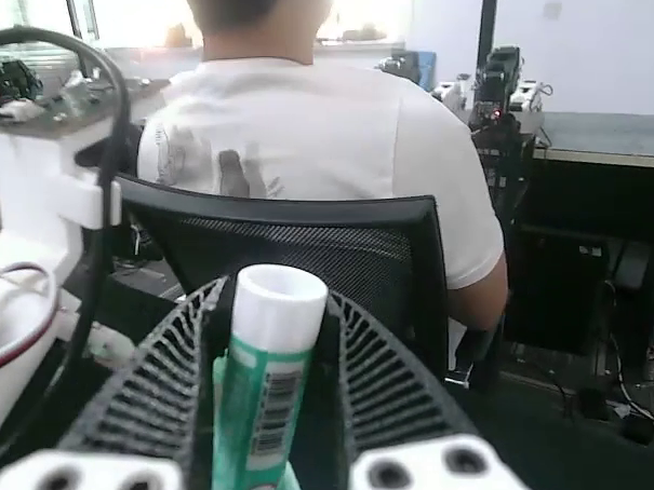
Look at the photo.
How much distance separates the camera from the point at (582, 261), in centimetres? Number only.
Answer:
142.5
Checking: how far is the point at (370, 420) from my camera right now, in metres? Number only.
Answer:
0.092
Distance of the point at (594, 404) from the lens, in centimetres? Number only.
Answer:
140.2
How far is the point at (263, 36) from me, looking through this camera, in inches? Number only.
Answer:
19.9
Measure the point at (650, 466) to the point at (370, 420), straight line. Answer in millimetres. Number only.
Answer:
369
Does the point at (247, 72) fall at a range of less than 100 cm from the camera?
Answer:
yes
